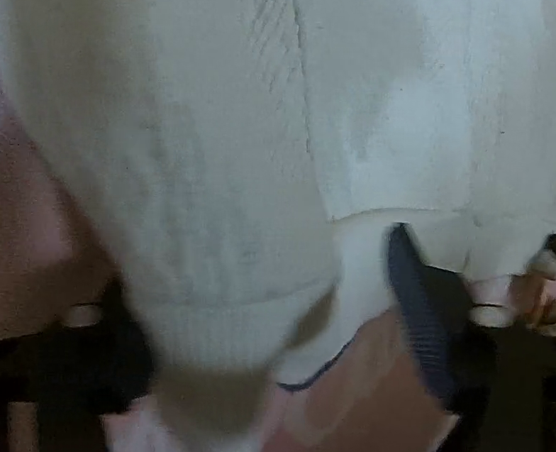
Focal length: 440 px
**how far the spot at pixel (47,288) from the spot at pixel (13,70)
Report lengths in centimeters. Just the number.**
4.8

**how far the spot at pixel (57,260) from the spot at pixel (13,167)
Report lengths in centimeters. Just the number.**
2.3

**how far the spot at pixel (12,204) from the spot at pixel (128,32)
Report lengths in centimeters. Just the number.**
4.3

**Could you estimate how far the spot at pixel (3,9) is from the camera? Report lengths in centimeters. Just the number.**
7.0

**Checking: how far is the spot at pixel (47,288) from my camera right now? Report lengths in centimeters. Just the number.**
8.9

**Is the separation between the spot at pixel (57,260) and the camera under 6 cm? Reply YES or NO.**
NO

